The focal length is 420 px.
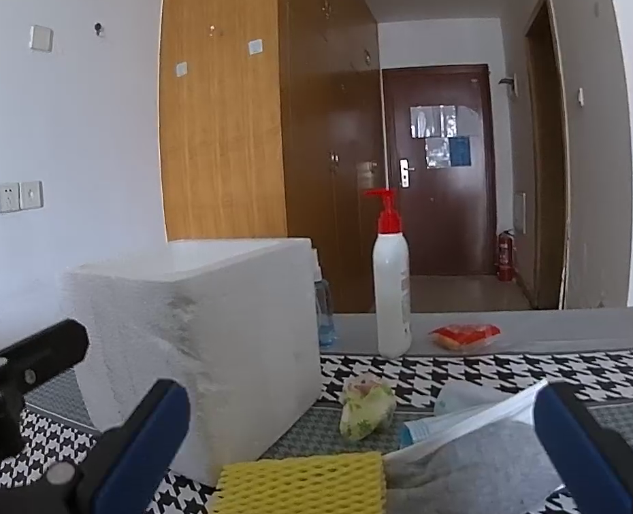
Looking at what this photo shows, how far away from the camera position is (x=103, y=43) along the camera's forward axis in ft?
4.309

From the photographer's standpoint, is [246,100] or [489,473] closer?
[489,473]

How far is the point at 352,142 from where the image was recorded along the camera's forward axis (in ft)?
8.691

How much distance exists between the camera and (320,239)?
1.998 metres

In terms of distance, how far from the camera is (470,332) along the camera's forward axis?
474mm

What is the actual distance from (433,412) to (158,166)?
1.669 metres

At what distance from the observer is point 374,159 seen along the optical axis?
10.961ft

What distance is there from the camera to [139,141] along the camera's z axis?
5.185ft

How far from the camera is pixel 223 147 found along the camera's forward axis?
63.98 inches

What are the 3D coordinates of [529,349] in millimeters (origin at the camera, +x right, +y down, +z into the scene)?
(259, 114, 457)

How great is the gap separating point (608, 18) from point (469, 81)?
2612 millimetres

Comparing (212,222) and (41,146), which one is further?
(212,222)

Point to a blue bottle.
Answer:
(325, 308)

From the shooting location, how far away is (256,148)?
158.3 centimetres

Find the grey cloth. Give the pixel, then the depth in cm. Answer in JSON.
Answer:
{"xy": [463, 488], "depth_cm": 21.1}

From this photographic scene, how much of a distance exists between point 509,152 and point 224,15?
116.65 inches

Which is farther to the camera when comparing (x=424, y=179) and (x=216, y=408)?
(x=424, y=179)

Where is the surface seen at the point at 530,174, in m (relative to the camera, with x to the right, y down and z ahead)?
(1.546, -0.614, 2.717)

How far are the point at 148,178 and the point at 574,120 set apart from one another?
197.8cm
